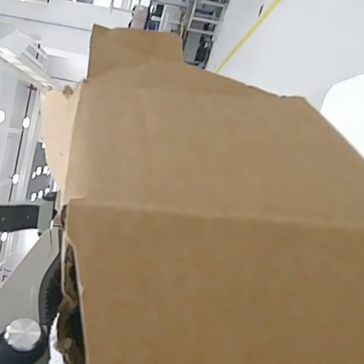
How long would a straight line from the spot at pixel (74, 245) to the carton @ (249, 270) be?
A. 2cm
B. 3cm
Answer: B.
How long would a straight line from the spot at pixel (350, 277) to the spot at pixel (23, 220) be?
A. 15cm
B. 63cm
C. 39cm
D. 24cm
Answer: D.
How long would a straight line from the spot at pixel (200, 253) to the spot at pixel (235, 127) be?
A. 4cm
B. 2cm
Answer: A.
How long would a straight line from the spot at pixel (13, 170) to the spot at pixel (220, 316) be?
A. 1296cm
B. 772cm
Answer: B.
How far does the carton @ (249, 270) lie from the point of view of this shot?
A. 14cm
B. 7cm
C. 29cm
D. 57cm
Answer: B.
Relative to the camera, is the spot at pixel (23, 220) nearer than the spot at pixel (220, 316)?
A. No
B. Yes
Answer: A.
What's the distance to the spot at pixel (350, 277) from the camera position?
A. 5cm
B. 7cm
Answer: B.
